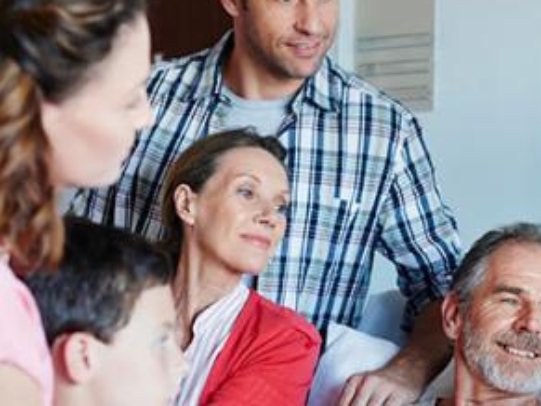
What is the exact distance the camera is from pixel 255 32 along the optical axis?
2561 millimetres

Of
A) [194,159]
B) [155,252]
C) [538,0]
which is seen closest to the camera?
[155,252]

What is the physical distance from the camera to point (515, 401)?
2326mm

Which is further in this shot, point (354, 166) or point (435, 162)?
point (435, 162)

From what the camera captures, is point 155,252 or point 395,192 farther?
point 395,192

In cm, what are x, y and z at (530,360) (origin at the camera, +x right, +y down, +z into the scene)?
(43, 26, 230)

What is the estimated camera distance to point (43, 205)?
1.15 meters

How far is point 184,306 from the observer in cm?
230

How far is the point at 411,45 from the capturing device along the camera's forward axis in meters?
4.00

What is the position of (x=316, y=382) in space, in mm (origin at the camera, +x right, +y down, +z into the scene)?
(83, 321, 2544)

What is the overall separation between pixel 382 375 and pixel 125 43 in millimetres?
1354

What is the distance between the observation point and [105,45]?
3.71 ft

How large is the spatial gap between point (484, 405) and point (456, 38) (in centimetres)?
178

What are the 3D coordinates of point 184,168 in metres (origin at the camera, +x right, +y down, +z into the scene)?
(-0.14, -0.06, 2.37)

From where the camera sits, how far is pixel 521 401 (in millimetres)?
2323

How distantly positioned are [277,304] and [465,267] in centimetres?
34

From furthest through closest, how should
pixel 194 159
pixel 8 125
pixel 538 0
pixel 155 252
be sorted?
1. pixel 538 0
2. pixel 194 159
3. pixel 155 252
4. pixel 8 125

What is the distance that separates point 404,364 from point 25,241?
141 centimetres

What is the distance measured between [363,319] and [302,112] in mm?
478

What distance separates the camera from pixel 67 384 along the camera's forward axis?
4.51 feet

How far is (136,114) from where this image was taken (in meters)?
1.17

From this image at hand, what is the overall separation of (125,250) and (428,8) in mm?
2701

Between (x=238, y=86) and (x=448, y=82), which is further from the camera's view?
(x=448, y=82)
